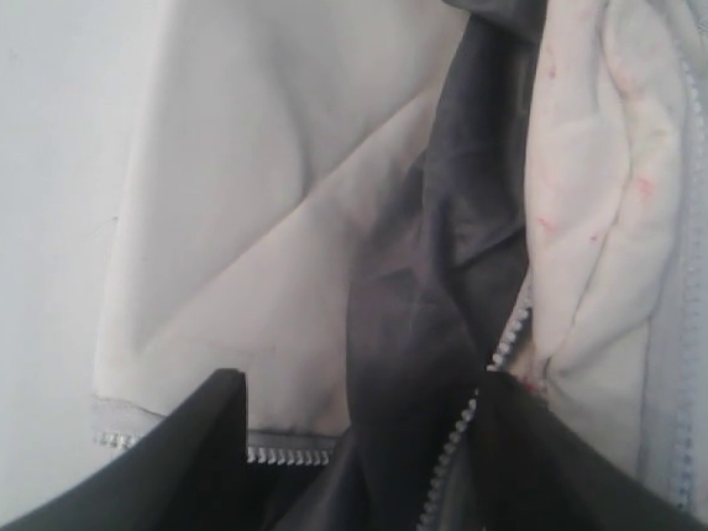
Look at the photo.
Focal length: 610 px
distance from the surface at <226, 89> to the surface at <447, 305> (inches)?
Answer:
3.5 in
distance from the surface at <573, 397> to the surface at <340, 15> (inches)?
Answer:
5.3 in
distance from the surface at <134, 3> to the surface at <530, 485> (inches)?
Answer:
6.9 in
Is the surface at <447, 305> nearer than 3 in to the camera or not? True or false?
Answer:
false
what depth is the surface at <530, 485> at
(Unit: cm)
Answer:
It's 9.0 cm away.
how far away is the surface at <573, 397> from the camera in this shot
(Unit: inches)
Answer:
The camera is 5.3 in from the surface at <573, 397>.
